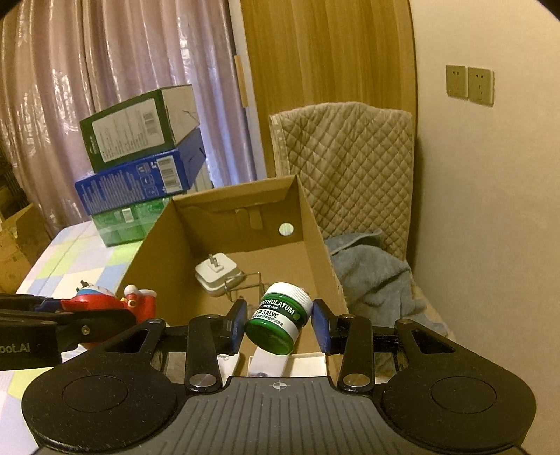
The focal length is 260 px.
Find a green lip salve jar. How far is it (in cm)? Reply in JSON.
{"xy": [275, 326], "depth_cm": 11.9}
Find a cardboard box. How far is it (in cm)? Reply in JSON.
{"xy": [148, 124], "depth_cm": 41.6}
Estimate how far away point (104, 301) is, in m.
0.135
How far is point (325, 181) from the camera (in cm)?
68.6
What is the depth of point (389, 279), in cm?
65.6
